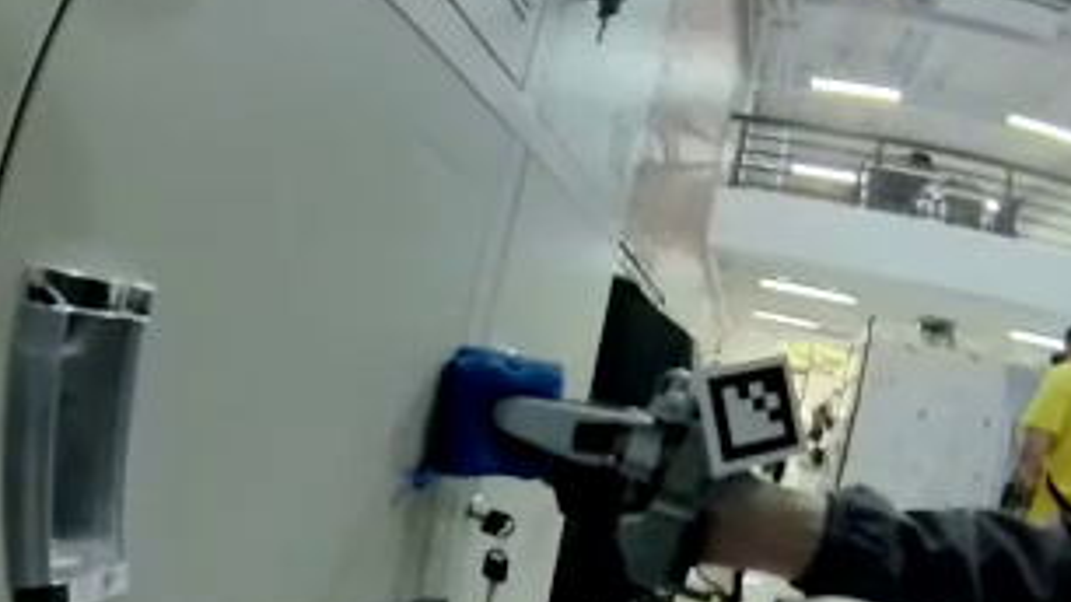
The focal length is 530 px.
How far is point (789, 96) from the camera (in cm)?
469.4
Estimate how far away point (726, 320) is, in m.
4.620
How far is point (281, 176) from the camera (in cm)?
17.8
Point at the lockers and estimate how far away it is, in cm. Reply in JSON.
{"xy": [225, 173], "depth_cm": 15.4}
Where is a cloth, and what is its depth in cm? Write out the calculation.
Location: (477, 404)
Opposite edges: (481, 473), (498, 351)
Apparent size = √((498 − 481)² + (473 − 351)²) = 123 px
Actual size ≈ 7.6 cm
Distance = focal length × actual size / apparent size = 530 × 7.6 / 123 = 32.7 cm
